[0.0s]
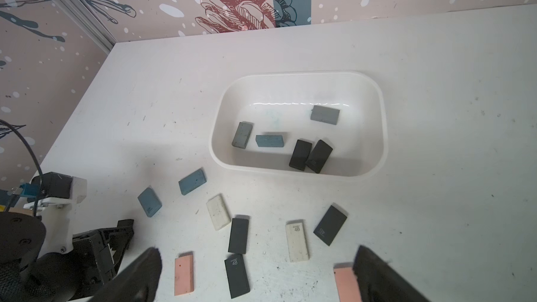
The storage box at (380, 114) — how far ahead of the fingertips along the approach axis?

7.7 inches

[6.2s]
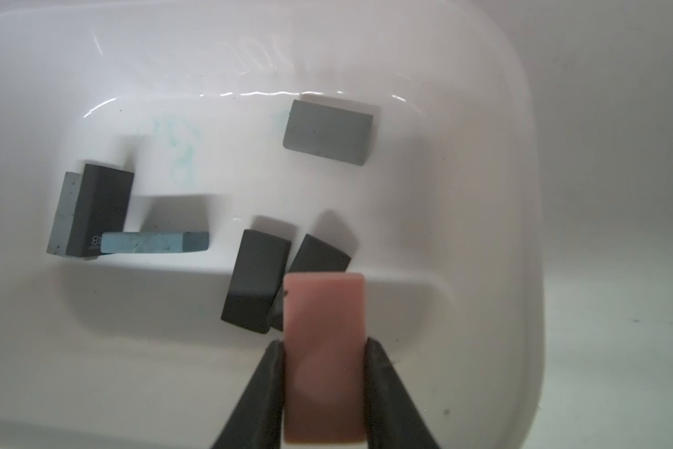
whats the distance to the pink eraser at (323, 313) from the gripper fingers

0.7 inches

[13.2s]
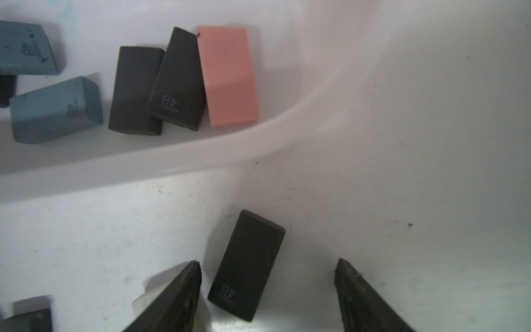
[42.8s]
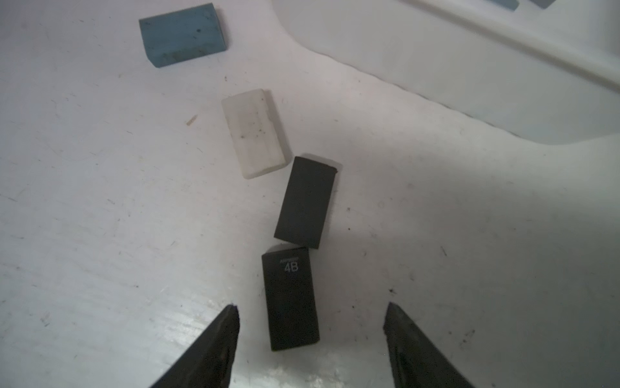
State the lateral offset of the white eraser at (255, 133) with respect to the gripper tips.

1.3 inches to the left

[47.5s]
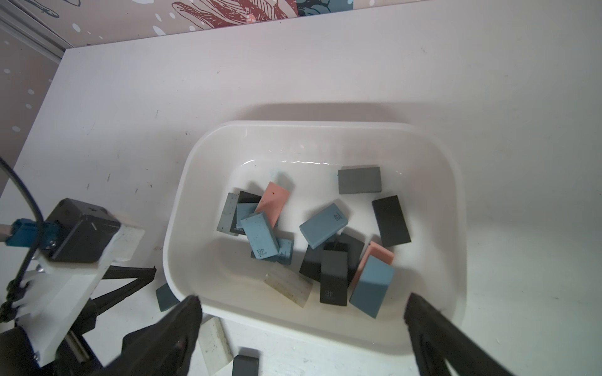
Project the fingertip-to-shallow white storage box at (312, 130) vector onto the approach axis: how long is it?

5.7 inches

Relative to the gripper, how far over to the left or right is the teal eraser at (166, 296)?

6.2 inches to the left

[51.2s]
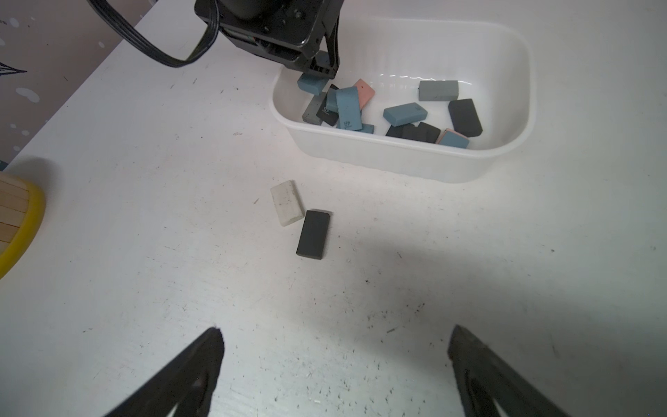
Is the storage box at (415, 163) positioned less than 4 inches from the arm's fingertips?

nope

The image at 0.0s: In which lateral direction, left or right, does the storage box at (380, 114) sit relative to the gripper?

right

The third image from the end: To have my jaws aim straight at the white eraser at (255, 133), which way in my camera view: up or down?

up

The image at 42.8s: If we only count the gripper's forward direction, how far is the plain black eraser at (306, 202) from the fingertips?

1.7 inches

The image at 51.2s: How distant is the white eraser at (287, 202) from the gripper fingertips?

7.0 inches

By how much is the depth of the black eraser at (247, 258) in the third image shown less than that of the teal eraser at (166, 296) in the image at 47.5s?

5.9 inches

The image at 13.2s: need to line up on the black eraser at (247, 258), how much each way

0.4 inches to the left, 0.3 inches up

